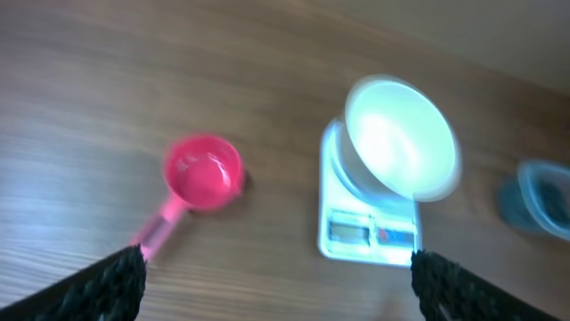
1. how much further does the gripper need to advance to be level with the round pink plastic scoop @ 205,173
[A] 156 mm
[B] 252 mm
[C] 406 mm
B
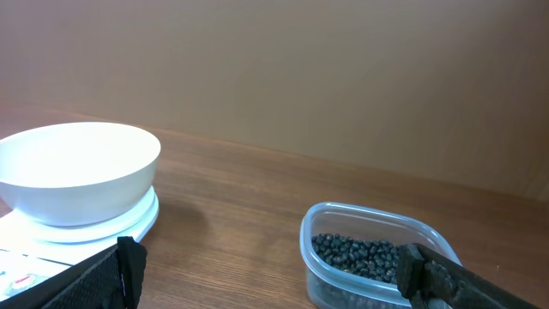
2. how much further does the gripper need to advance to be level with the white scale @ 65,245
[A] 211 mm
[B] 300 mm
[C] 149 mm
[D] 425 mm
C
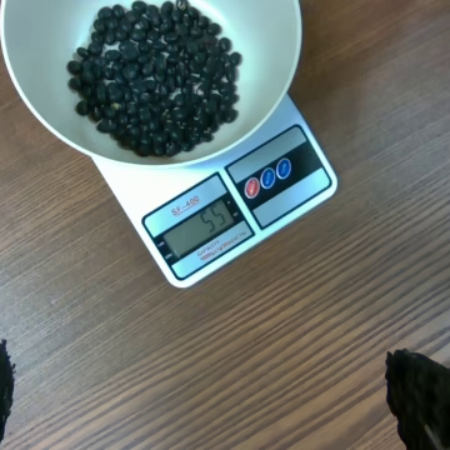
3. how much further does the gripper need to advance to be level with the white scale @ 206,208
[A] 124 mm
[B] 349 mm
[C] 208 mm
C
